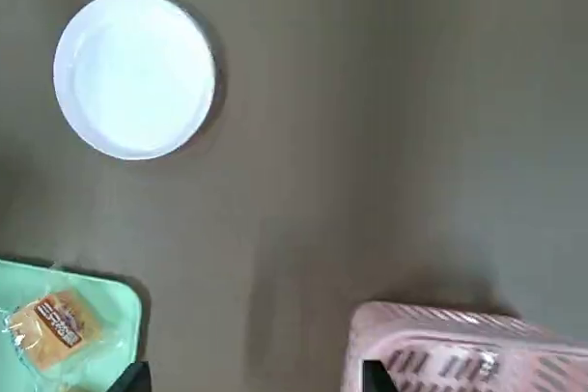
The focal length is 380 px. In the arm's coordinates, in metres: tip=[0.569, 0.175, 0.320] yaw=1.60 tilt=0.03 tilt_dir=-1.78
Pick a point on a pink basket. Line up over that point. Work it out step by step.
Pink basket: pixel (486, 369)
Going straight down, the gripper lands at: (280, 249)
Gap right in the picture ≈ 0.266 m
Gap up in the picture ≈ -0.158 m
Picture right, in the arm's axes = (cos(yaw), sin(yaw)) = (cos(1.60), sin(1.60)) = (-0.029, 1.000)
Picture up, in the arm's axes = (-sin(yaw), cos(yaw)) = (-1.000, -0.029)
Move = gap right * picture right + gap up * picture up = 0.266 * (-0.029, 1.000) + (-0.158) * (-1.000, -0.029) = (0.150, 0.271) m
Goal = tip + move = (0.569, 0.175) + (0.150, 0.271) = (0.719, 0.446) m
Distance to move = sqrt(0.150^2 + 0.271^2) = 0.310 m
Lined up before the move (within 0.02 m)? 0.310 >= 0.02, so no
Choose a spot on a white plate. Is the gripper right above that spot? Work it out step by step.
White plate: pixel (134, 65)
Going straight down, the gripper lands at: (280, 249)
Gap right in the picture ≈ -0.169 m
Gap up in the picture ≈ 0.221 m
Picture right, in the arm's axes = (cos(yaw), sin(yaw)) = (cos(1.60), sin(1.60)) = (-0.029, 1.000)
Picture up, in the arm's axes = (-sin(yaw), cos(yaw)) = (-1.000, -0.029)
Move = gap right * picture right + gap up * picture up = -0.169 * (-0.029, 1.000) + 0.221 * (-1.000, -0.029) = (-0.216, -0.175) m
Goal = tip + move = (0.569, 0.175) + (-0.216, -0.175) = (0.353, 0.000) m
Distance to move = sqrt((-0.216)^2 + (-0.175)^2) = 0.278 m
Lined up (within 0.02 m)? 0.278 >= 0.02, so no
